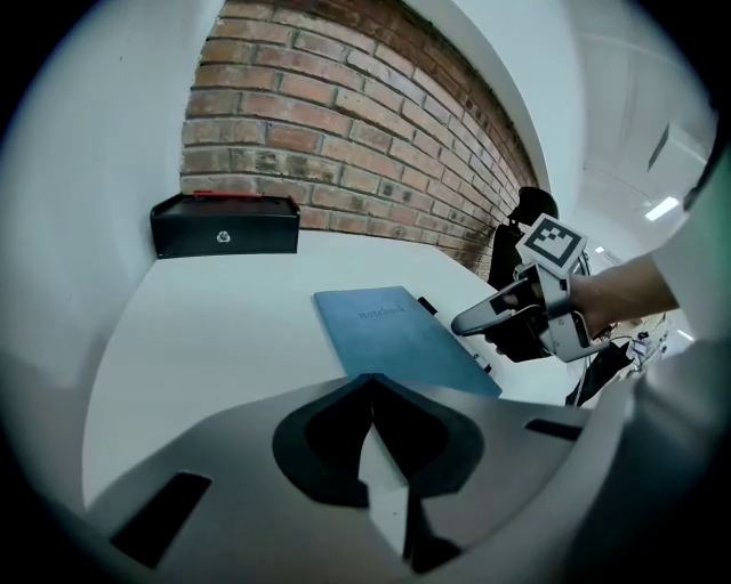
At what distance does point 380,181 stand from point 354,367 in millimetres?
470

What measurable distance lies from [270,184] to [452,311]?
1.483 ft

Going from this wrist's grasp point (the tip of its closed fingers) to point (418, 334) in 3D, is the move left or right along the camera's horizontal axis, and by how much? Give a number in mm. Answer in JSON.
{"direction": "right", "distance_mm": 54}

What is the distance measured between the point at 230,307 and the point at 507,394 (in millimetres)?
348

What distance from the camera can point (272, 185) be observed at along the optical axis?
0.31 metres

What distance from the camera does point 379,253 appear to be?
0.42m

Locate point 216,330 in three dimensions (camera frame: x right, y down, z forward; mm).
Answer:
(-147, 39, 134)

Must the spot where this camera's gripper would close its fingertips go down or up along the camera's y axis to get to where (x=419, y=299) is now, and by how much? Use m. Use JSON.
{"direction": "up", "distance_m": 0.038}

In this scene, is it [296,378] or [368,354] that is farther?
[368,354]

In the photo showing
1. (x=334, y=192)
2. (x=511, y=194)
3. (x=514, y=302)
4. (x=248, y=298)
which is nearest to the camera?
(x=514, y=302)

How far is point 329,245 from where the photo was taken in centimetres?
37.1

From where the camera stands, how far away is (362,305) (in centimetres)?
22.1

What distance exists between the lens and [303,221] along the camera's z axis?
40.1 centimetres

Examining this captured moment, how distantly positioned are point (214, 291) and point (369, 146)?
44.9cm

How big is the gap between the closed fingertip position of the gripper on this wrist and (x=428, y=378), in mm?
78

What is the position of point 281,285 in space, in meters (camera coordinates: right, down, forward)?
(-0.115, -0.006, 0.217)

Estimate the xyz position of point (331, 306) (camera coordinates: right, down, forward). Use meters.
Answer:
(-0.043, 0.019, 0.203)

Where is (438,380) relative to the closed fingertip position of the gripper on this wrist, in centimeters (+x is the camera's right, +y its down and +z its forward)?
(6.2, 3.8, 4.5)

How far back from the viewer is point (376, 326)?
0.642 ft

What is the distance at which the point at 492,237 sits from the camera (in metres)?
0.96

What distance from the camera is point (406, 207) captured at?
0.52 m

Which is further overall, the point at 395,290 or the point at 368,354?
the point at 395,290

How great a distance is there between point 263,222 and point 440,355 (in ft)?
1.02

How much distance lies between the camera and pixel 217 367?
4.27 inches

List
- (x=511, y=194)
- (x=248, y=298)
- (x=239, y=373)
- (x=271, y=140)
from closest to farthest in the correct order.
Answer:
(x=239, y=373)
(x=248, y=298)
(x=271, y=140)
(x=511, y=194)

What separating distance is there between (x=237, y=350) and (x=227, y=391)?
39mm

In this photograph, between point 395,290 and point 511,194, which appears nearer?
point 395,290
